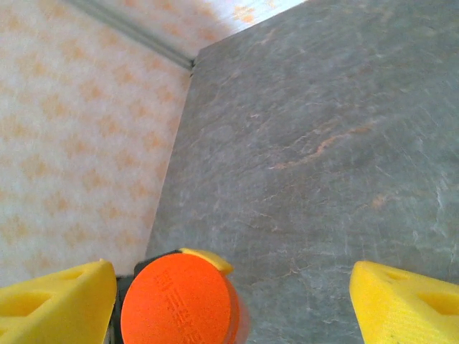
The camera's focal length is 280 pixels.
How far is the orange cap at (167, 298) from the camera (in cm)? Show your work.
Real size ≈ 5.1 cm
Edges: (125, 298), (237, 298)
Size in the image = 237 − 125 = 112 px
Depth = focal length × real size ÷ size in the image = 280 × 5.1 ÷ 112 = 12.8 cm
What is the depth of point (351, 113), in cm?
38.8
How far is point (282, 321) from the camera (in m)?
0.387
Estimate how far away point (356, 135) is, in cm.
37.5
